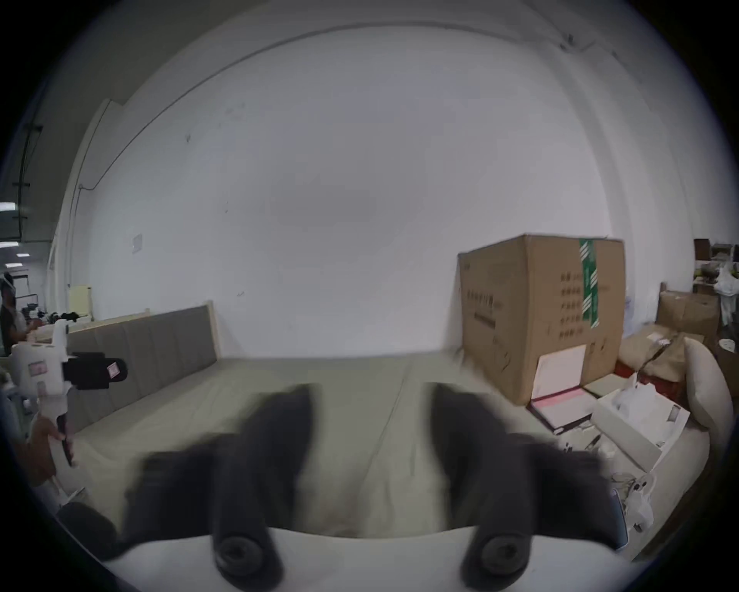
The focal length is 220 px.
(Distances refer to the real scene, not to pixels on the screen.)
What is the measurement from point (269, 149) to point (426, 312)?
139.3 cm

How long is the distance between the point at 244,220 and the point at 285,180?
348 millimetres

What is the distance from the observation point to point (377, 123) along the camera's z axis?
1038 millimetres

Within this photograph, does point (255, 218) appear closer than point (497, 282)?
No

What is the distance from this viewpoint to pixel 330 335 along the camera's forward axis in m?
1.167

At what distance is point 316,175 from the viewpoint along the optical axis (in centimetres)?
109.7

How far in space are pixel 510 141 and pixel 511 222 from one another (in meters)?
0.568

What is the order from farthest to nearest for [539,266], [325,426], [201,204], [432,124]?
[201,204]
[432,124]
[325,426]
[539,266]

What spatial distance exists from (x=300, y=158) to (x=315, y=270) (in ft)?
2.261

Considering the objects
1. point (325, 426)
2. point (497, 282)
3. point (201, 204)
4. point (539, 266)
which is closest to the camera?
point (539, 266)

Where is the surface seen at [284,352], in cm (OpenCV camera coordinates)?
(-49.9, 33.0, 119.7)

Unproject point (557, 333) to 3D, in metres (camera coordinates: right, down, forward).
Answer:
(0.548, 0.107, 0.474)

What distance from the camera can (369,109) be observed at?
1.030 m

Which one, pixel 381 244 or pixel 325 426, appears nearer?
pixel 325 426

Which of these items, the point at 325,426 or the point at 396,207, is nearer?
the point at 325,426

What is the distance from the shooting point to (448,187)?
1.044 metres

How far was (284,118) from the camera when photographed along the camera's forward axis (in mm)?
1073

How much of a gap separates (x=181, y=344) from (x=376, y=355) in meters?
1.099

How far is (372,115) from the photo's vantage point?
1.034 meters

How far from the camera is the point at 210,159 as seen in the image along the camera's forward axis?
113.7cm

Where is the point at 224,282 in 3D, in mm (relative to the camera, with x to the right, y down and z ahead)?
(-926, -89, 1196)

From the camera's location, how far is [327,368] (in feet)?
3.285

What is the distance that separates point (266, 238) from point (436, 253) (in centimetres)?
95.3
